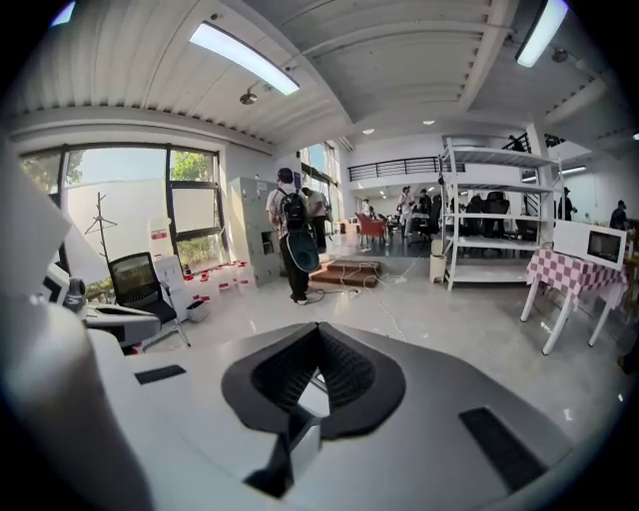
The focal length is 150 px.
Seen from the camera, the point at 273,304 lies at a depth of six feet.
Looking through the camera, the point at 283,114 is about six feet away.
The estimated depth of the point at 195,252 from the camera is seven feet.
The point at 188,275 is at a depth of five feet.
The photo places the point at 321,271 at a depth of nine feet.
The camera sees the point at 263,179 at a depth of nine feet.
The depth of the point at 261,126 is seven feet.
